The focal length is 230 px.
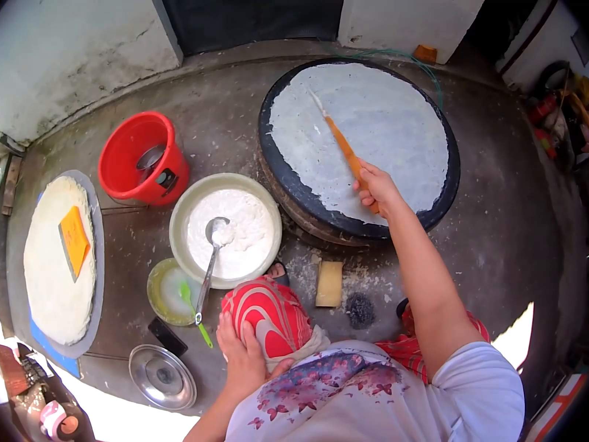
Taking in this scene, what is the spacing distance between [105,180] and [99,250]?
0.295m

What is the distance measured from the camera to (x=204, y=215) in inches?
27.54

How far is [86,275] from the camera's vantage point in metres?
0.358

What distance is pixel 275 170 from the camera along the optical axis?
505mm

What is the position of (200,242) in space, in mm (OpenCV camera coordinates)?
(-303, 73, 692)

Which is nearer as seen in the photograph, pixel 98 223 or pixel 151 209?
pixel 98 223

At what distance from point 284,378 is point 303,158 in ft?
1.443

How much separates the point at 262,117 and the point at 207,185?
0.890 ft

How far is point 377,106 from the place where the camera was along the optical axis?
1.825ft

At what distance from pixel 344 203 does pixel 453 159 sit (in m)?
0.403

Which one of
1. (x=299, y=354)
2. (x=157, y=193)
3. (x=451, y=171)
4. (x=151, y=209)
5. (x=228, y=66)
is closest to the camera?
(x=299, y=354)

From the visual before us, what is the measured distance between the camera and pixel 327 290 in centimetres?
67.3

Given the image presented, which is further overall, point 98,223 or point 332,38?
point 332,38

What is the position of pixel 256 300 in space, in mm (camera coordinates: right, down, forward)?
(-55, 119, 320)

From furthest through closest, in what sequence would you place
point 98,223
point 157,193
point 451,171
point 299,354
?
point 157,193
point 451,171
point 98,223
point 299,354

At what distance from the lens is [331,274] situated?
0.691 m

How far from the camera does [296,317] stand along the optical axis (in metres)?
0.359

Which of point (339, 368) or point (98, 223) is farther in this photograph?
point (98, 223)

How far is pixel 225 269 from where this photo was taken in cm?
67.8

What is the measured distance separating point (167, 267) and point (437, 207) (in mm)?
835

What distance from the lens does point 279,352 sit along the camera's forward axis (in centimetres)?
32.4

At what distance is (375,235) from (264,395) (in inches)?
15.13

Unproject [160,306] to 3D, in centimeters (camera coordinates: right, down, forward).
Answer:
(-45.1, 29.8, 63.7)
